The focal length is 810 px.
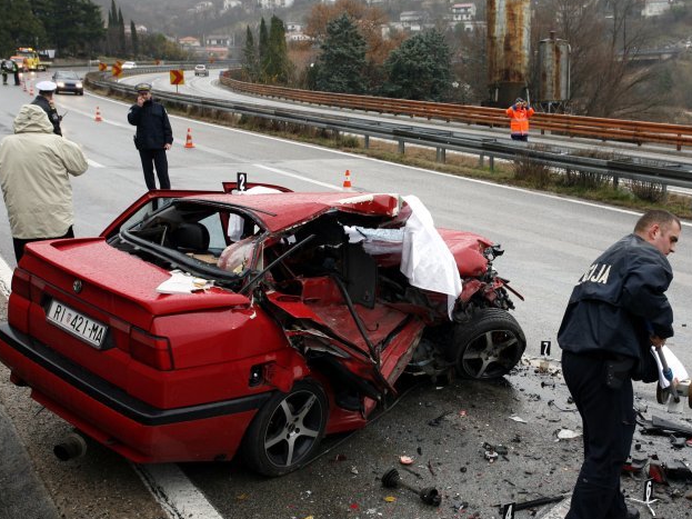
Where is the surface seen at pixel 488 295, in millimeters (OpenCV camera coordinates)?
(1028, 257, 5767)

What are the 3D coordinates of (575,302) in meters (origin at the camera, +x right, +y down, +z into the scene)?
(1.08, 0.20, 3.71)

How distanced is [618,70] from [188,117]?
111 ft

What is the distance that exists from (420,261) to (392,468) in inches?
53.8

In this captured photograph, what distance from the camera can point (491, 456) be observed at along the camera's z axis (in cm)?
467

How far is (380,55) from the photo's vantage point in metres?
72.1

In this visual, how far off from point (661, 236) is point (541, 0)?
67524 millimetres

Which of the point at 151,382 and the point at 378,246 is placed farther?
the point at 378,246

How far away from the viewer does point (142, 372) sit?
388cm

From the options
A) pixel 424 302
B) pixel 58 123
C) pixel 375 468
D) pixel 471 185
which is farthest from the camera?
pixel 471 185

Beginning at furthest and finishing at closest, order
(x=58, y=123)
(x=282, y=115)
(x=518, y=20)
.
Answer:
(x=518, y=20)
(x=282, y=115)
(x=58, y=123)

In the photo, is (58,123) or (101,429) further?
(58,123)

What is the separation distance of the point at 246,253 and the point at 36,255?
3.97 feet

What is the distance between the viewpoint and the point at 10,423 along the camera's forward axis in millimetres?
5081

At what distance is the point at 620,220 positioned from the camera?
12.4 m

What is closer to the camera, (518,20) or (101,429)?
(101,429)

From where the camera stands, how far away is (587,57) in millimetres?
55242

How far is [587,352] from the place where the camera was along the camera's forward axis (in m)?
3.53

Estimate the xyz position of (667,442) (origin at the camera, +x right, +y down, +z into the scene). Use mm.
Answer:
(2003, 1144, 4859)

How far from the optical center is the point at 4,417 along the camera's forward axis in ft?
17.0

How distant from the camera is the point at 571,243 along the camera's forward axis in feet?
34.9

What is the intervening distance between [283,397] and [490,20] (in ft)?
115

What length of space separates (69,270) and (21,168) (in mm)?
2682
